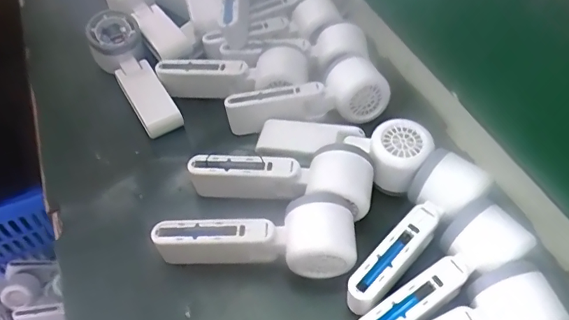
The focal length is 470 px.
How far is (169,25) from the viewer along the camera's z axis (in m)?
0.56

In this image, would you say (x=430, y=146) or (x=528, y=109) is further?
(x=528, y=109)

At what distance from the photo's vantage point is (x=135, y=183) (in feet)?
1.55

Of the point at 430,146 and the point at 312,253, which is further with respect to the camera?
the point at 430,146

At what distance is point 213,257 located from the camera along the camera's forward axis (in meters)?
0.41

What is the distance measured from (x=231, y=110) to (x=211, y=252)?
15.5 centimetres

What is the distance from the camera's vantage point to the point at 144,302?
41.2cm

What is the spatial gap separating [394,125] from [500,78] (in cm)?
100.6

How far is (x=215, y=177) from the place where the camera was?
43.2cm

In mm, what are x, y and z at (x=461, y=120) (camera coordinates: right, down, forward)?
(186, -42, 499)

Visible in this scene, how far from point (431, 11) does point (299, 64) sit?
2.562 feet

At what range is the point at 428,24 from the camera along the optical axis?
119.5cm

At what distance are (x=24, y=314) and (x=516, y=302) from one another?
80.3 centimetres

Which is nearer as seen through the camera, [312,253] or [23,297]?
[312,253]

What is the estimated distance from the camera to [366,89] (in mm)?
473

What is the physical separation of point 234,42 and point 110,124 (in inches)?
6.65

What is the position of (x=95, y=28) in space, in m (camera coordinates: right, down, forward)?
(-0.201, -0.140, 0.505)

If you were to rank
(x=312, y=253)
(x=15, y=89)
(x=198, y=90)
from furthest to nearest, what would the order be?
1. (x=15, y=89)
2. (x=198, y=90)
3. (x=312, y=253)

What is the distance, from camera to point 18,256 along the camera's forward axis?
35.44 inches

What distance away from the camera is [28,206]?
0.81 metres

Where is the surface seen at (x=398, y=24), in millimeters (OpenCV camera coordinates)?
(284, -340, 1184)

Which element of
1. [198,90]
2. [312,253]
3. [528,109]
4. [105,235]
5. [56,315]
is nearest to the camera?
[312,253]
